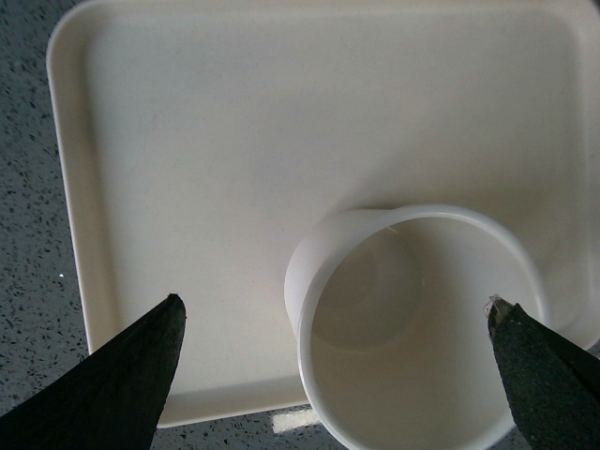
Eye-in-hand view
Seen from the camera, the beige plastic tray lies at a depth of eight inches.
